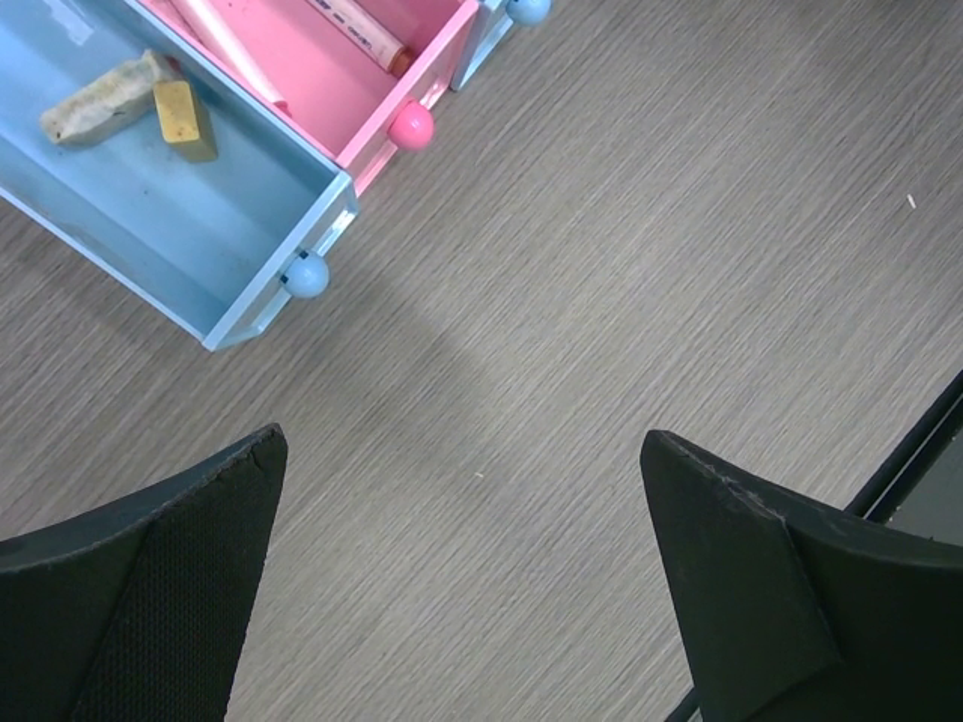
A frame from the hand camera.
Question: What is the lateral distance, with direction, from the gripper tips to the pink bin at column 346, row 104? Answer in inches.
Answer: Estimate: 2.2 in left.

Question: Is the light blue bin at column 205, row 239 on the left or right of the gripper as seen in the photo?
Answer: That's left.

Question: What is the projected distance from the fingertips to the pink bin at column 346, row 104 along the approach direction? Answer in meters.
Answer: About 0.176 m along the axis.

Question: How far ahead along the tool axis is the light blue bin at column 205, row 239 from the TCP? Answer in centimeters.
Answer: Around 12.4 cm to go.

